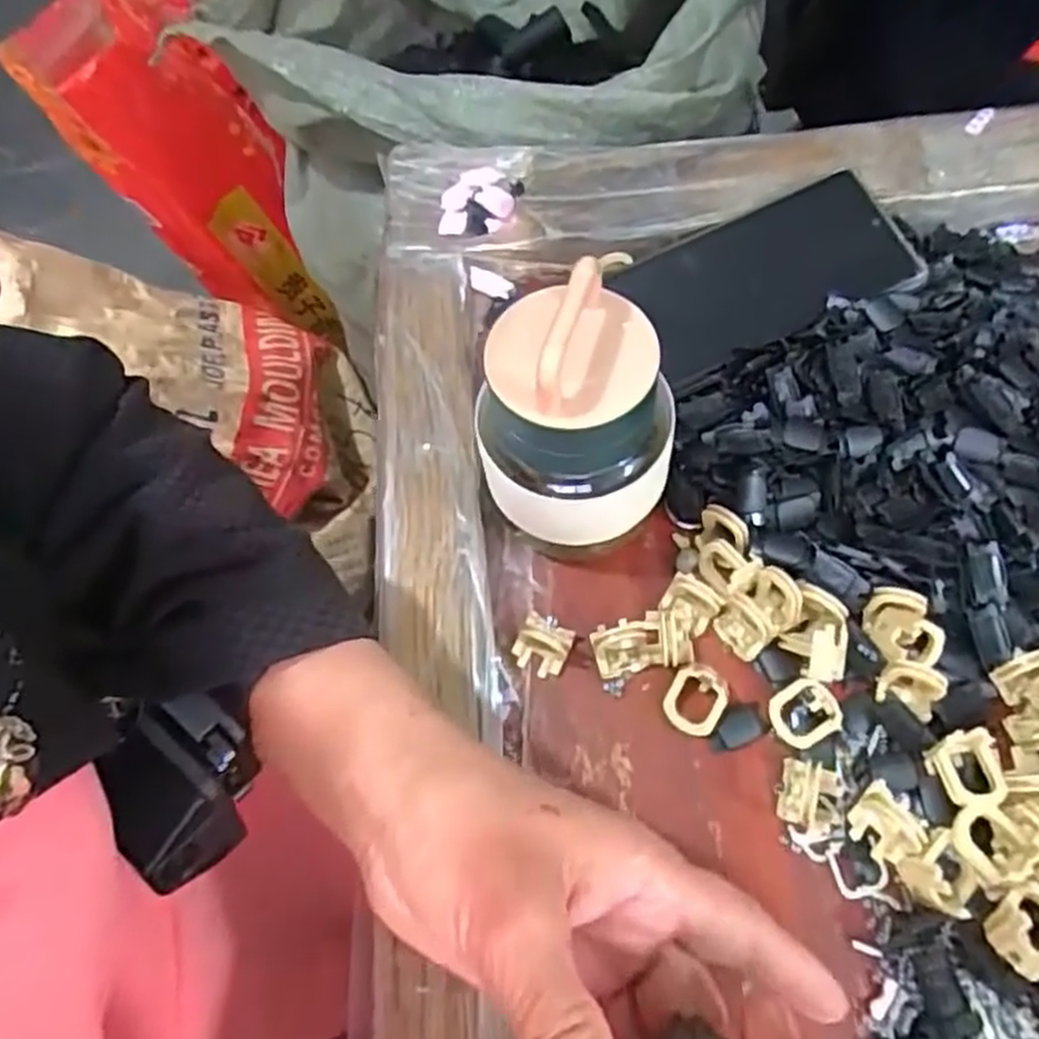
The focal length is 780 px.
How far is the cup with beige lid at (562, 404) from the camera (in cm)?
29.1
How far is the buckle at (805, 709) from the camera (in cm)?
29.6
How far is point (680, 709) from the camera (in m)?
0.299
